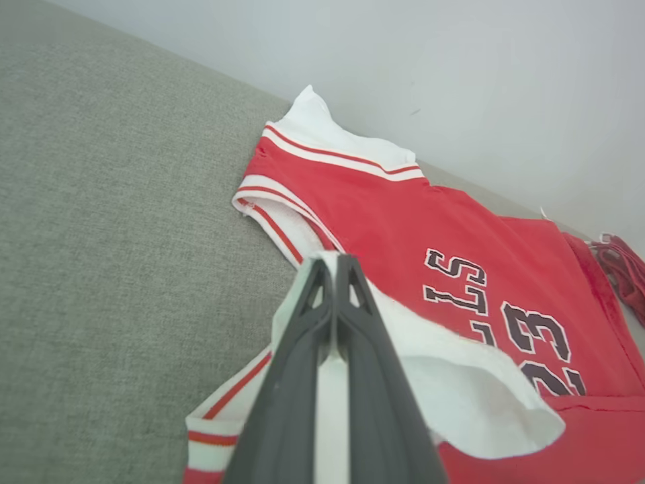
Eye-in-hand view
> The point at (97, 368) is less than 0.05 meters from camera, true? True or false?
False.
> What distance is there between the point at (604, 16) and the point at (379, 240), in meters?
0.519 meters.
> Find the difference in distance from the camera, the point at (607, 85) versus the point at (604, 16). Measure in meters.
0.076 meters.
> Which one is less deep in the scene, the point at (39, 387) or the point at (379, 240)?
The point at (39, 387).
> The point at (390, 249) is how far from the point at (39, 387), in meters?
0.199 meters.
